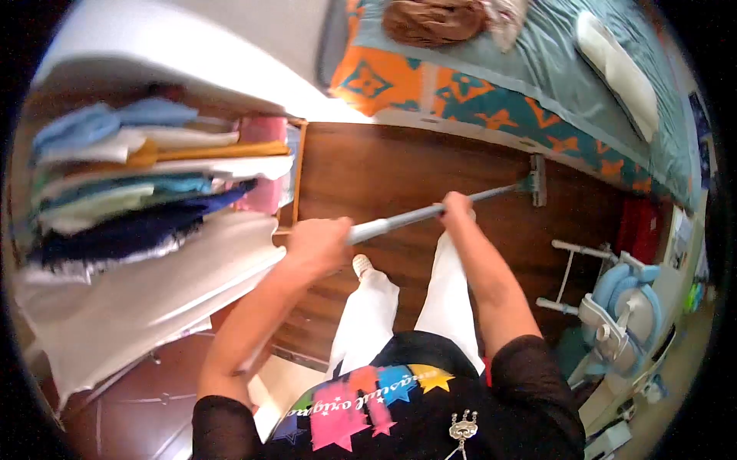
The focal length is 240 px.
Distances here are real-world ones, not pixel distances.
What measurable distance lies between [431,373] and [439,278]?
1.861 feet

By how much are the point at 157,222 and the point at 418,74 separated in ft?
2.589

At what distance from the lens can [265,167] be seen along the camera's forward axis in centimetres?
86.5

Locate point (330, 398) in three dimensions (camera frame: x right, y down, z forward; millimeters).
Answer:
(-38, 198, 225)

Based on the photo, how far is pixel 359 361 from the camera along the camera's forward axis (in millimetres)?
617

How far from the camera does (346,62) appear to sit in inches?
23.02

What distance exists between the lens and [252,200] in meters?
1.091

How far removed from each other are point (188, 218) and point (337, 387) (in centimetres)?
56.8

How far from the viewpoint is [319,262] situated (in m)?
0.312

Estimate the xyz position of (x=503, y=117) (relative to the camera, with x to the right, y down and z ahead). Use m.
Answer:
(0.467, -0.377, 0.619)

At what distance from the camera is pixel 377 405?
20.0 cm

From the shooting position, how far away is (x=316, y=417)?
0.633 ft

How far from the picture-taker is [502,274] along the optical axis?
0.314m

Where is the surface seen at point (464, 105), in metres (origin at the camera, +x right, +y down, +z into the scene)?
(0.326, -0.401, 0.635)

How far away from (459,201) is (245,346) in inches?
18.71

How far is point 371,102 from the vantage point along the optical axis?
706 millimetres
